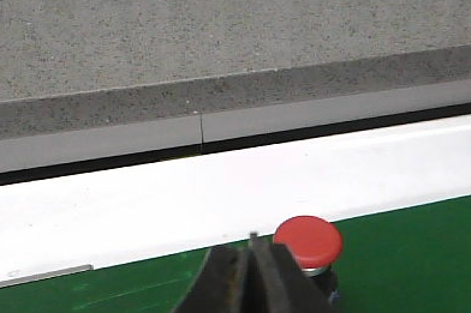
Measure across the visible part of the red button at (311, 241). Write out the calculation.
Physical size ≈ 3.8 cm
Opposite edges: (289, 219), (333, 262)
Apparent size = sqrt((333 - 289)^2 + (262 - 219)^2) = 62 px
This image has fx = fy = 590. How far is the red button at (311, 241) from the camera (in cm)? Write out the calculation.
Distance = focal length * physical size / apparent size = 590 * 3.8 / 62 = 36.2 cm
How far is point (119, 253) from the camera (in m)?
0.518
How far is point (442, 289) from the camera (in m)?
0.393
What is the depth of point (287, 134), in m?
0.633
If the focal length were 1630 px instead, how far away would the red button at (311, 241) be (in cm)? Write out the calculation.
Distance = focal length * physical size / apparent size = 1630 * 3.8 / 62 = 99.9 cm
